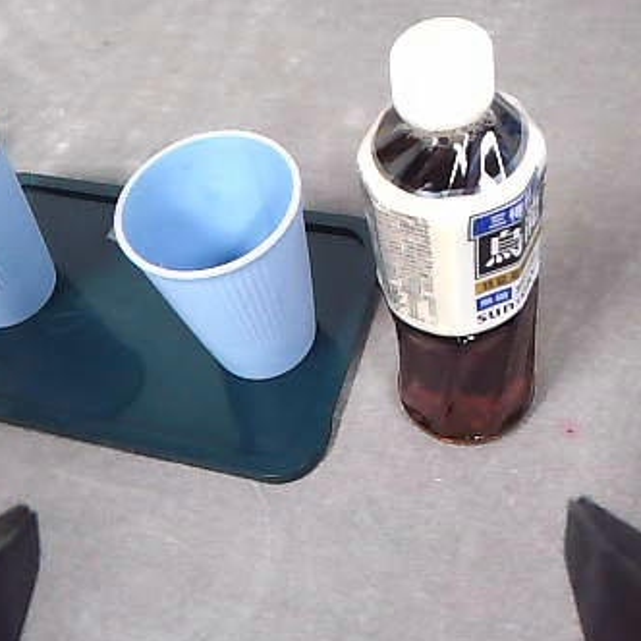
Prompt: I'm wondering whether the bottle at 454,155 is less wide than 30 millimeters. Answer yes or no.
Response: no

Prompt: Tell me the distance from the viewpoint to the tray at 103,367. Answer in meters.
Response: 0.467 meters

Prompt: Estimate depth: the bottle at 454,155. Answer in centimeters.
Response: 27.1 centimeters

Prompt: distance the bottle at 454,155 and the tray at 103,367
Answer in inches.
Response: 10.3 inches

